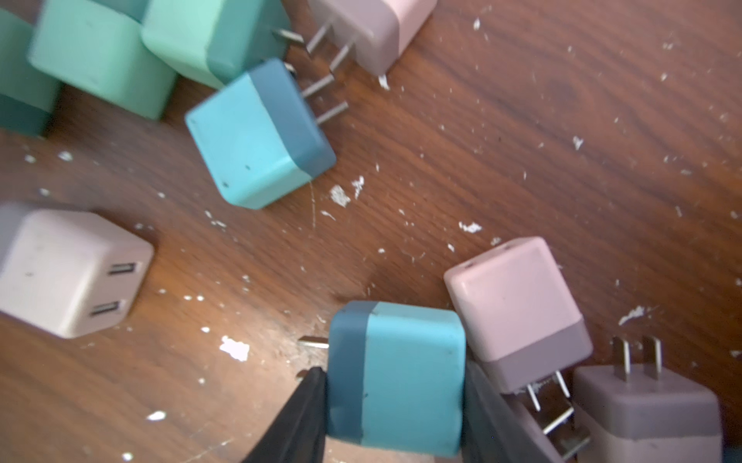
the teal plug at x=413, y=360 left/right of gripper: right
